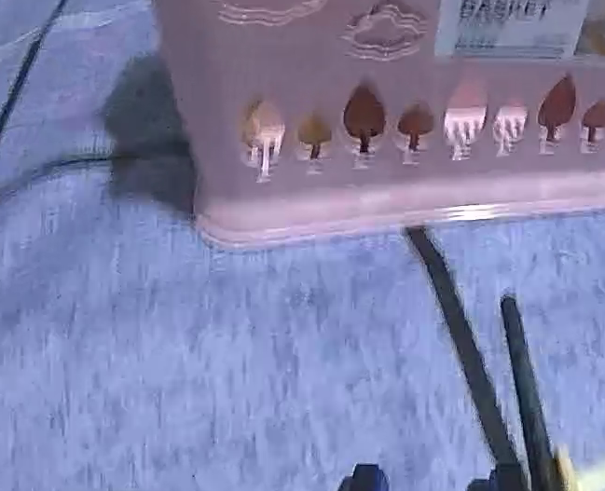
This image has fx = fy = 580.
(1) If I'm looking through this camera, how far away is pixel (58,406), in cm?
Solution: 14.1 cm or so.
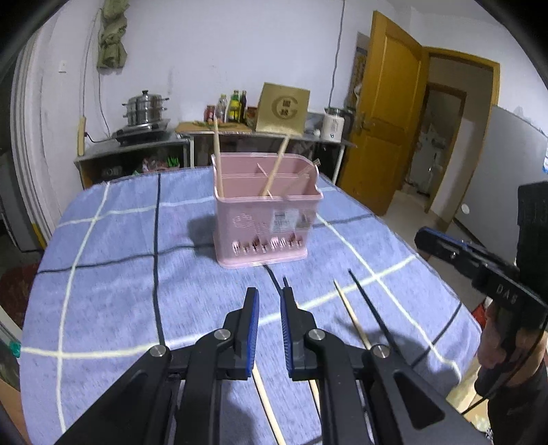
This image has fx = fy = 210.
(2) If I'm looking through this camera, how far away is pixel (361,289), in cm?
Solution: 29.9 cm or so.
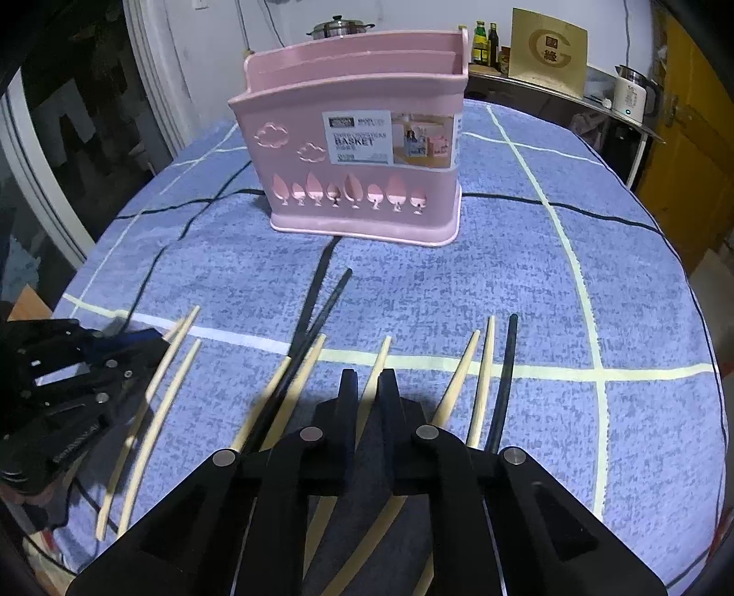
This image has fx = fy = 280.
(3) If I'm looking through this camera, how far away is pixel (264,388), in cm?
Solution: 13.3 cm or so.
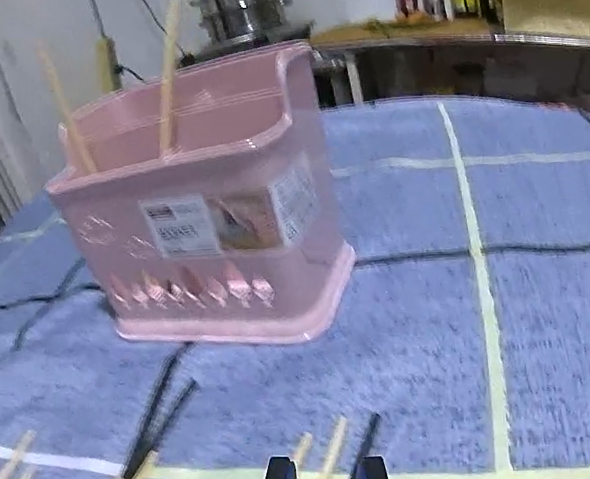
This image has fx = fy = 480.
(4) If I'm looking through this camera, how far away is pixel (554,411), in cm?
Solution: 17.1 cm or so.
